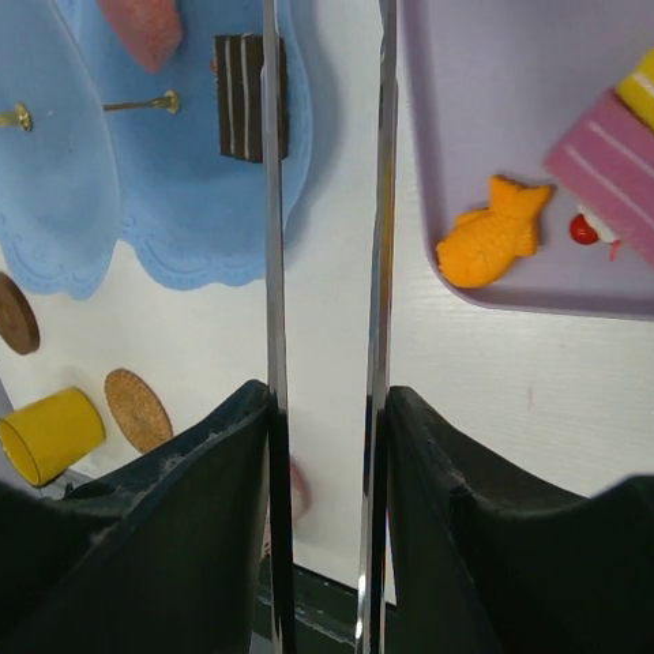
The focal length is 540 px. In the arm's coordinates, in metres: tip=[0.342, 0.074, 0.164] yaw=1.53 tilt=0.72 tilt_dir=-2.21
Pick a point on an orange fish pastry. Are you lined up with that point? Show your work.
Orange fish pastry: pixel (493, 235)
Where the gripper would land if lowered vertically: (504, 253)
Gap right in the picture ≈ -0.006 m
Gap up in the picture ≈ 0.007 m
Picture right, in the arm's axes = (cos(yaw), sin(yaw)) = (cos(1.53), sin(1.53)) = (0.041, 0.999)
Picture up, in the arm's axes = (-sin(yaw), cos(yaw)) = (-0.999, 0.041)
Move = gap right × picture right + gap up × picture up = -0.006 × (0.041, 0.999) + 0.007 × (-0.999, 0.041) = (-0.007, -0.006) m
New position = tip + move = (0.342, 0.074) + (-0.007, -0.006) = (0.335, 0.068) m
Distance to move = √((-0.007)² + (-0.006)²) = 0.009 m
Lined up (within 0.02 m)? 0.009 < 0.02, so yes
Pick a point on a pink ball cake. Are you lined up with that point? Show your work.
Pink ball cake: pixel (611, 162)
Where the gripper would land if lowered vertically: (504, 253)
Gap right in the picture ≈ 0.038 m
Gap up in the picture ≈ 0.048 m
Picture right, in the arm's axes = (cos(yaw), sin(yaw)) = (cos(1.53), sin(1.53)) = (0.041, 0.999)
Picture up, in the arm's axes = (-sin(yaw), cos(yaw)) = (-0.999, 0.041)
Move = gap right × picture right + gap up × picture up = 0.038 × (0.041, 0.999) + 0.048 × (-0.999, 0.041) = (-0.046, 0.040) m
New position = tip + move = (0.342, 0.074) + (-0.046, 0.040) = (0.296, 0.114) m
Distance to move = √((-0.046)² + 0.040²) = 0.061 m
Lined up (within 0.02 m)? 0.061 ≥ 0.02, so no
